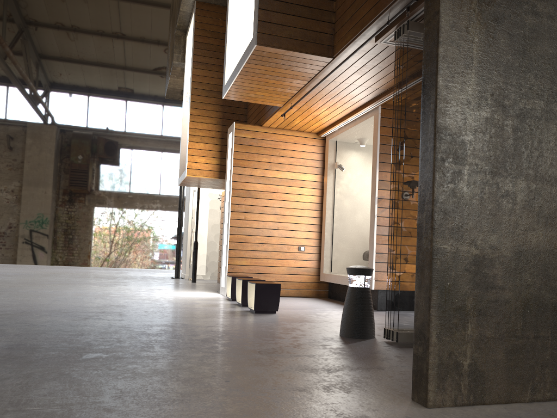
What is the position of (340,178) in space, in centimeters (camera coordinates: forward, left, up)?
(893, -114, 102)

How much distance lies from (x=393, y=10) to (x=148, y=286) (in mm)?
7354

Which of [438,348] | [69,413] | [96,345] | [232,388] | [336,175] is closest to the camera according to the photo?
[69,413]

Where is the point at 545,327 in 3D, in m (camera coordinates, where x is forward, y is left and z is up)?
(2.76, -1.53, -0.54)

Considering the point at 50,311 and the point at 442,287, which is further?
the point at 50,311

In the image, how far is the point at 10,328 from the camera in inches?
169

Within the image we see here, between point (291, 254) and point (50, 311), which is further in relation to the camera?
point (291, 254)

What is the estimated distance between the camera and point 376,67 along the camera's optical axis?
578 centimetres

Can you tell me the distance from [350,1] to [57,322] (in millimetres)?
4511

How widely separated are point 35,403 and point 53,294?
18.2 feet

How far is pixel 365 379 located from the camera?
3064 millimetres

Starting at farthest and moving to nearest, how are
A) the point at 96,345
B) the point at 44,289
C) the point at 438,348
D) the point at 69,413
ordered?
1. the point at 44,289
2. the point at 96,345
3. the point at 438,348
4. the point at 69,413

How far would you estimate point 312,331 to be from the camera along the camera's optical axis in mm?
4909

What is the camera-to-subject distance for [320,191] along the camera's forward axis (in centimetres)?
900

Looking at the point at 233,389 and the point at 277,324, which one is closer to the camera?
the point at 233,389

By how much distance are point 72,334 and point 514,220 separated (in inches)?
139

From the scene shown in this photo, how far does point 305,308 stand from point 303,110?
3.09m

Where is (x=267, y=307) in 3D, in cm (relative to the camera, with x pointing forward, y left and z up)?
(621, 14, -96)

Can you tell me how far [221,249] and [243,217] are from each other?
3.39 m

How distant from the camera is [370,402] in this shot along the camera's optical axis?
102 inches

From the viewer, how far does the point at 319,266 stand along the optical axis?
8946mm

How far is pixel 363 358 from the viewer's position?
12.2 ft

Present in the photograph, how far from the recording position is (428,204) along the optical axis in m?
2.60
